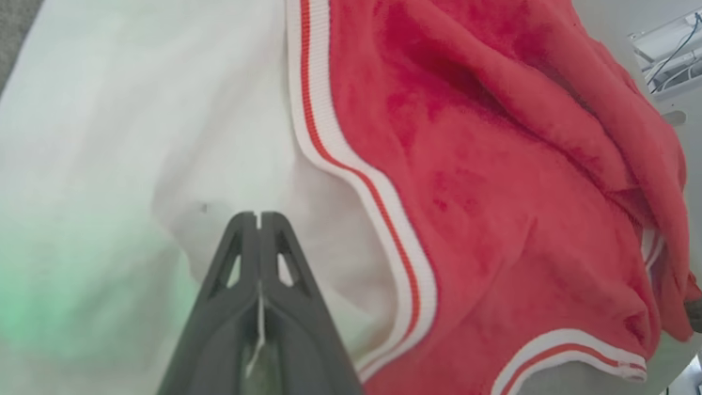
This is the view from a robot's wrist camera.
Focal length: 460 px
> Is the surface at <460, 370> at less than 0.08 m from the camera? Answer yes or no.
no
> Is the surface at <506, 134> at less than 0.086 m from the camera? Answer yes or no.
no
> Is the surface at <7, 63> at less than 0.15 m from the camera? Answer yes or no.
yes
